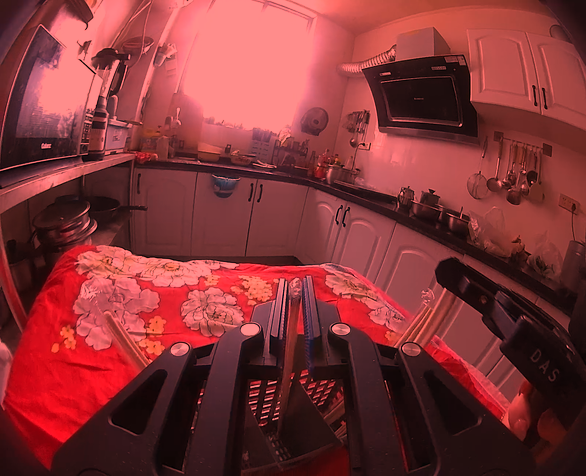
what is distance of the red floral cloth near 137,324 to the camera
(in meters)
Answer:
0.27 meters.
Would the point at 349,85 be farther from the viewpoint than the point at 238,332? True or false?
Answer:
True.
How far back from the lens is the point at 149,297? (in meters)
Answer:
0.32 meters.
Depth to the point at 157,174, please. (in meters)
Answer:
1.18 meters.
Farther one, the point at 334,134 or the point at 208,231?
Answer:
The point at 334,134.
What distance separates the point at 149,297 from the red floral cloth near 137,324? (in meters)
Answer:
0.06 meters.
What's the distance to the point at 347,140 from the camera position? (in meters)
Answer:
2.10 meters.
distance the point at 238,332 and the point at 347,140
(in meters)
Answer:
2.32 meters.
